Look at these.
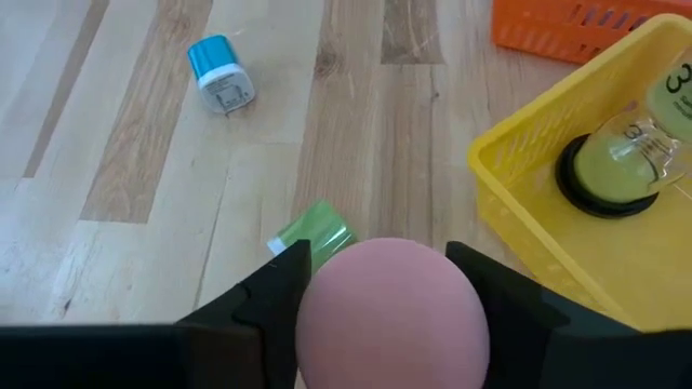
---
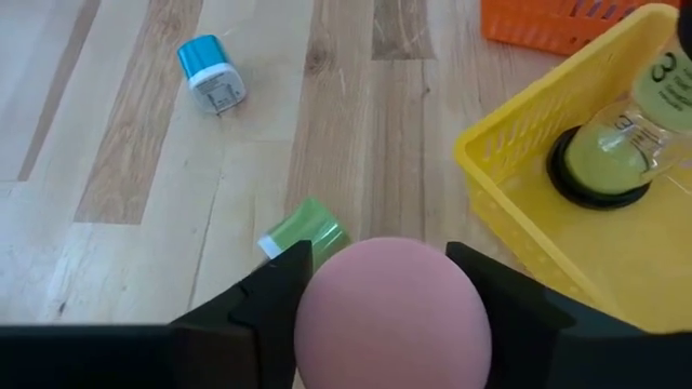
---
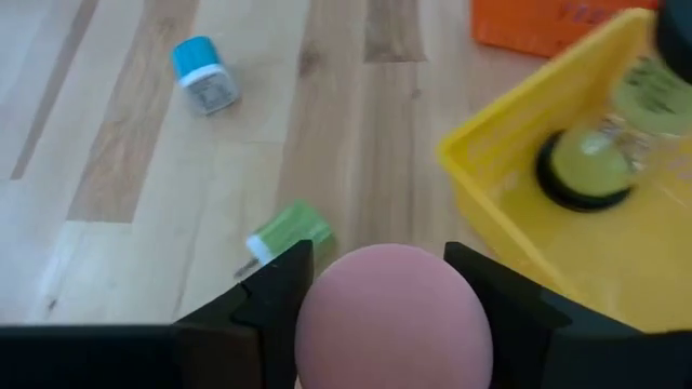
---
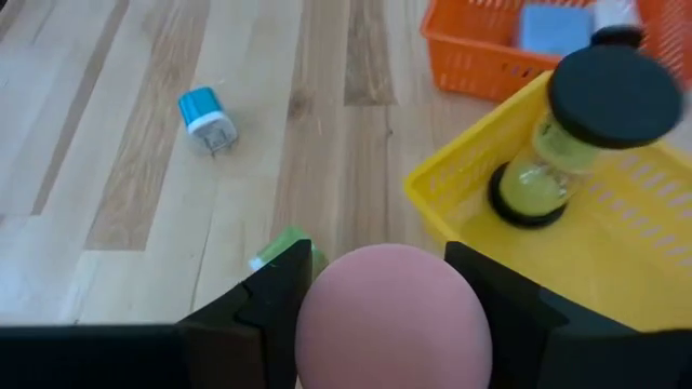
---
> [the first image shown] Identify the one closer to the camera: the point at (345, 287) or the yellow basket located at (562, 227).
the point at (345, 287)
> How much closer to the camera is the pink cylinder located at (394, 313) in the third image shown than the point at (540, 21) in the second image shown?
11.5 cm
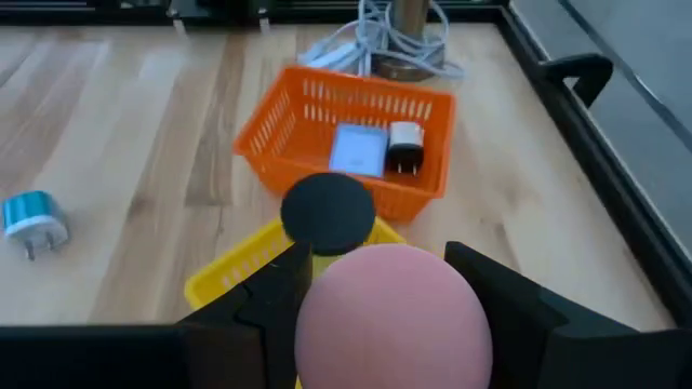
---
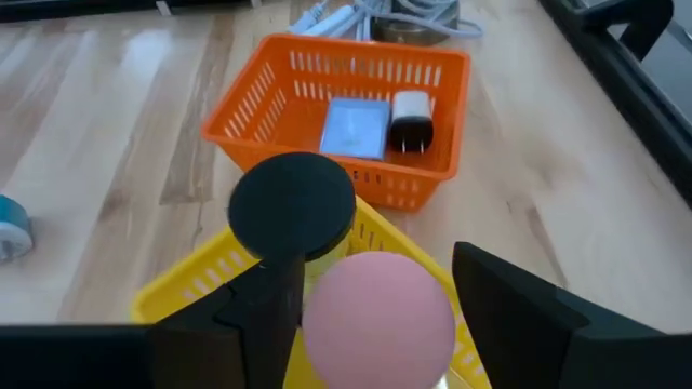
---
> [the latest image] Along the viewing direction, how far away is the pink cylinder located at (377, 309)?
7.4 cm
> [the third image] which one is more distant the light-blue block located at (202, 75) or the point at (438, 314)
the light-blue block located at (202, 75)
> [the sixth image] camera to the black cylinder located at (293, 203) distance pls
12.6 cm
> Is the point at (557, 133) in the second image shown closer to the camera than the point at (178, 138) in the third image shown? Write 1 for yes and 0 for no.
1
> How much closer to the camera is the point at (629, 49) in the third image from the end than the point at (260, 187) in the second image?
6.5 cm
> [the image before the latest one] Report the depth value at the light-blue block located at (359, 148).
29.3 cm
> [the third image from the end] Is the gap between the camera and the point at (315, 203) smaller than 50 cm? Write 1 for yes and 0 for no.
1
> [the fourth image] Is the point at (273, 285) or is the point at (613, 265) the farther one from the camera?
the point at (613, 265)
